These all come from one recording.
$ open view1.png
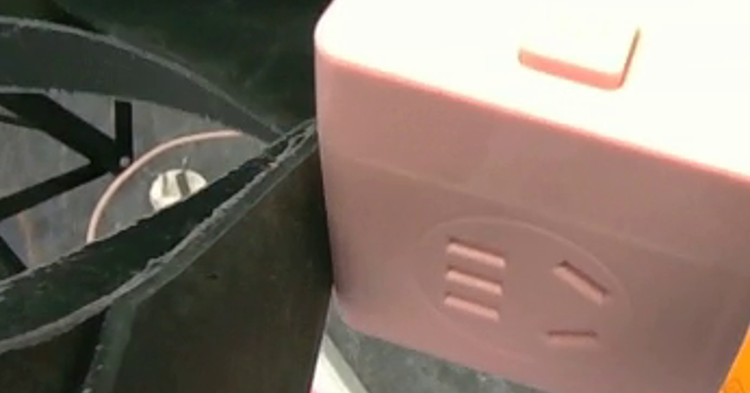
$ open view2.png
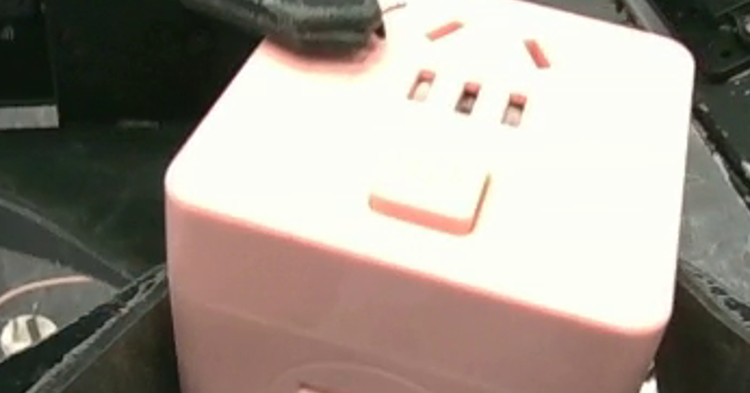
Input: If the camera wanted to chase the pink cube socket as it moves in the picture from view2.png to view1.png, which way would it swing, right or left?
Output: Right
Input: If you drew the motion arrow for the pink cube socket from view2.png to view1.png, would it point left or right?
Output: Right
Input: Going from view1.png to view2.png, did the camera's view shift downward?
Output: No
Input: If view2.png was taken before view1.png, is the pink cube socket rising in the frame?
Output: Yes
